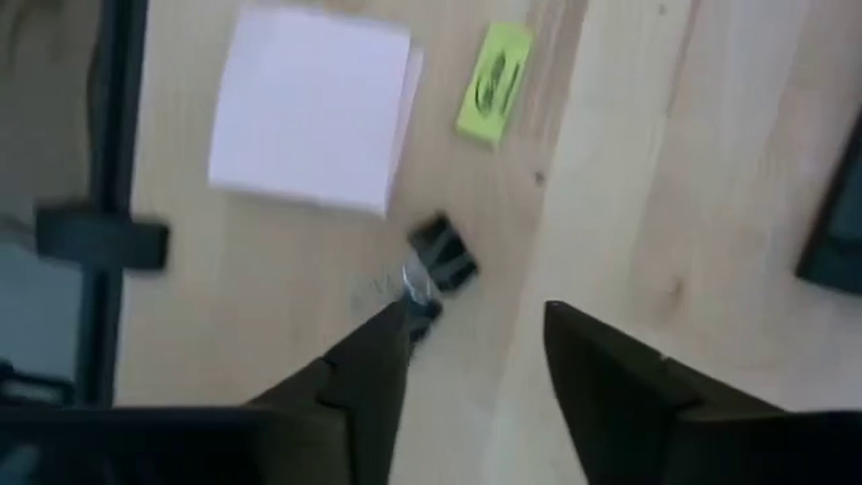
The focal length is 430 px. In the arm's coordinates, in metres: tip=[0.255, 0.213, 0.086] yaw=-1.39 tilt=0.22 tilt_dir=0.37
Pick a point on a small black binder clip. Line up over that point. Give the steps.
Small black binder clip: pixel (438, 263)
Going straight down, the gripper lands at: (464, 257)
Gap right in the image: about -0.012 m
Gap up in the image: about -0.002 m
Image right, in the arm's axes = (cos(yaw), sin(yaw)) = (cos(-1.39), sin(-1.39)) = (0.180, -0.984)
Image up, in the arm's axes = (-sin(yaw), cos(yaw)) = (0.984, 0.180)
Move = gap right * image right + gap up * image up = -0.012 * (0.180, -0.984) + (-0.002) * (0.984, 0.180) = (-0.004, 0.011) m
New position = tip + move = (0.255, 0.213) + (-0.004, 0.011) = (0.251, 0.224) m
Length of the move = sqrt((-0.004)^2 + 0.011^2) = 0.012 m
Lined up already (within 0.02 m)? 0.012 < 0.02, so yes
